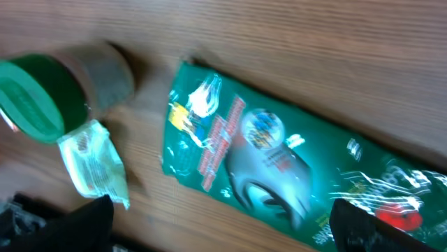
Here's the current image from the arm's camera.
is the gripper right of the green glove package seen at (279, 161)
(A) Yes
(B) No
B
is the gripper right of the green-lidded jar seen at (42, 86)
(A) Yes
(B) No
A
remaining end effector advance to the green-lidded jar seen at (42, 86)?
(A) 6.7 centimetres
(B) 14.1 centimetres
A
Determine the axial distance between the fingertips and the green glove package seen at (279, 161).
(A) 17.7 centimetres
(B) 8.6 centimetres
B
